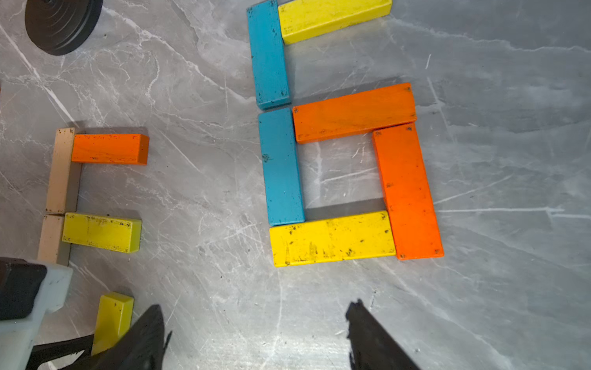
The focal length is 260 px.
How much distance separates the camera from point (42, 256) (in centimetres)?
25.5

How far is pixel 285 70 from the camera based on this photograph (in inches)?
8.90

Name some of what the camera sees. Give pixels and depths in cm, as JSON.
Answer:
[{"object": "orange block", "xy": [110, 148], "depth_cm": 25.0}]

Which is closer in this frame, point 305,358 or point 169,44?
point 305,358

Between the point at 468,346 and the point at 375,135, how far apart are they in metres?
0.151

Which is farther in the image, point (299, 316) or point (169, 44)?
point (169, 44)

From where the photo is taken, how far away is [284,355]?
226mm

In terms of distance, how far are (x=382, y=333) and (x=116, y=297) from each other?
26.3 cm

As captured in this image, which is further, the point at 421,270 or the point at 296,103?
the point at 296,103

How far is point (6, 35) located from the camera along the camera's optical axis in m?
0.309

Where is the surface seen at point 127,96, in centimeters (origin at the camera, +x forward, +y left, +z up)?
(26.8, 19.0, 9.3)

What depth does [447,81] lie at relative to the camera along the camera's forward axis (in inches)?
8.69

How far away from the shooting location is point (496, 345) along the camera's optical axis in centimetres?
20.7

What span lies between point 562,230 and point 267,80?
0.757ft

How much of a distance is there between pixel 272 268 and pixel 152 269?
12.3cm

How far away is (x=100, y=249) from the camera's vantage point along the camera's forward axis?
0.261m

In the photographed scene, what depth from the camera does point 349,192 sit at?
8.88 inches

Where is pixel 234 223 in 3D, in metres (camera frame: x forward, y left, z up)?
(0.239, 0.058, -0.032)
